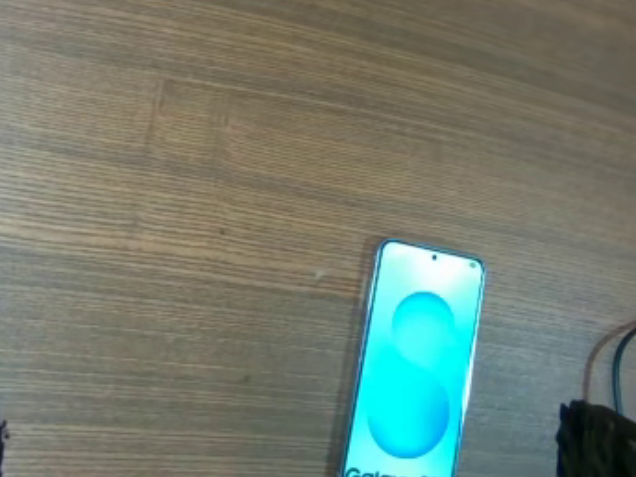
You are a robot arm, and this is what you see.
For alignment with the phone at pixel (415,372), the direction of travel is right.
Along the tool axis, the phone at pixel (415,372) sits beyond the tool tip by 0.20 meters.
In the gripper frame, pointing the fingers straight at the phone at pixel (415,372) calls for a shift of 0.07 meters to the right and 0.16 meters down.
